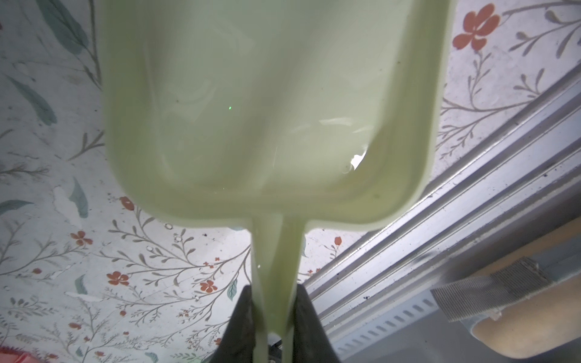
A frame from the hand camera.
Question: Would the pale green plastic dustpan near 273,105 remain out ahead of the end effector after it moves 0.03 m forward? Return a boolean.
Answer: true

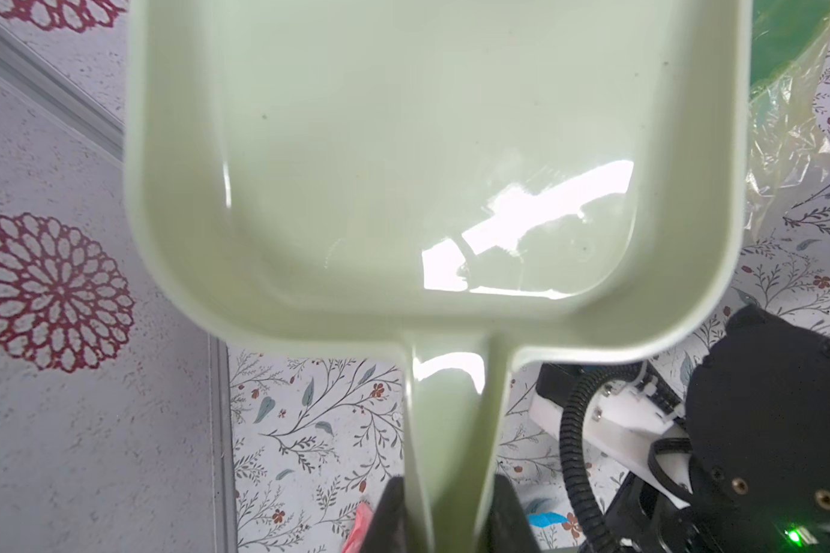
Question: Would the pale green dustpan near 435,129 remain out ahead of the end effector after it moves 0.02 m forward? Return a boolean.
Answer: true

